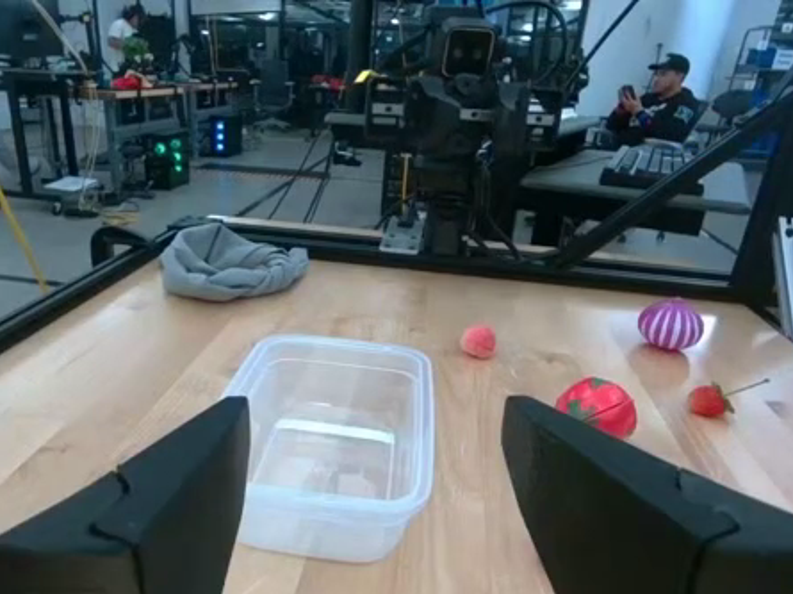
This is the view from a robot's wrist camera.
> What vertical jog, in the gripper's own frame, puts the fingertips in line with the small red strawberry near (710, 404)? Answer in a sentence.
For the arm to point straight at the small red strawberry near (710, 404), its up/down shift in the tool frame is 15.1 centimetres down.
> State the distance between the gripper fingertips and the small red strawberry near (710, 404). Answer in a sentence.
The small red strawberry near (710, 404) lies roughly 43.7 centimetres from the fingertips.
